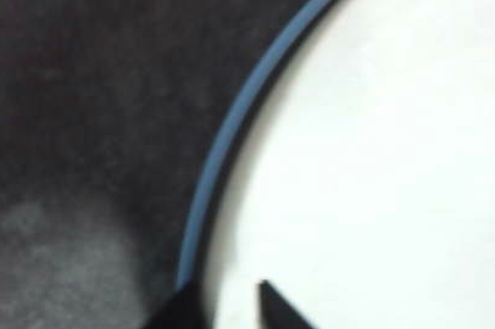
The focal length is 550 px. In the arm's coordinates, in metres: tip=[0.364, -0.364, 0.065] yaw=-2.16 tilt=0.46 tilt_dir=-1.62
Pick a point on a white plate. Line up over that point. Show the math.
White plate: pixel (415, 177)
Where the gripper would land: (218, 284)
Error right in the image ≈ 0.064 m
Error up in the image ≈ 0.021 m
Image right, in the arm's axes = (cos(yaw), sin(yaw)) = (cos(-2.16), sin(-2.16)) = (-0.556, -0.831)
Image up, in the arm's axes = (-sin(yaw), cos(yaw)) = (0.831, -0.556)
Move = error right × image right + error up × image up = 0.064 × (-0.556, -0.831) + 0.021 × (0.831, -0.556) = (-0.018, -0.065) m
Goal = tip + move = (0.364, -0.364) + (-0.018, -0.065) = (0.346, -0.429) m
Length of the move = √((-0.018)² + (-0.065)²) = 0.067 m
Lined up before the move (within 0.02 m)? 0.067 ≥ 0.02, so no
